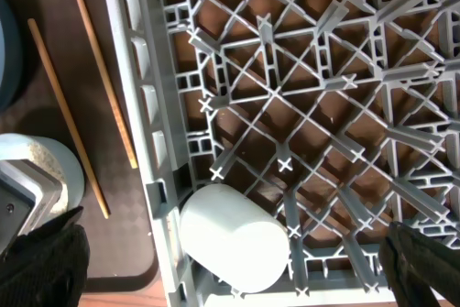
TCP lateral offset to the white cup (centimeters; use signs: + is left): -0.2
the white cup depth along approach from the gripper tips (centimeters): 9.4
